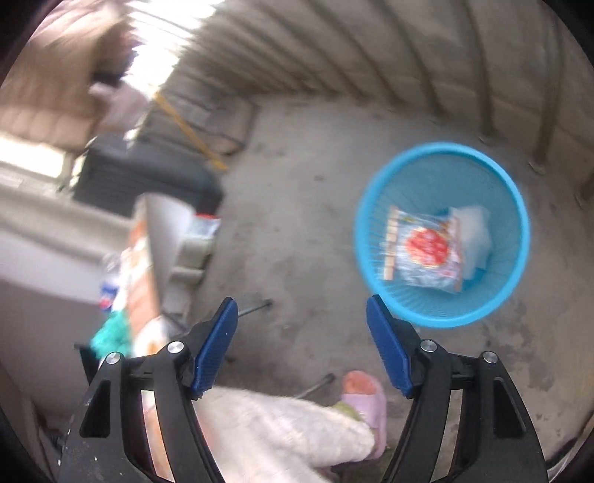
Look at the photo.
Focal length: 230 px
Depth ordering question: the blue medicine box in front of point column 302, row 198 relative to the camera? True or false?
Not visible.
ok so point column 277, row 48 and the blue basket, which one is further away from the camera in this shot
Point column 277, row 48.
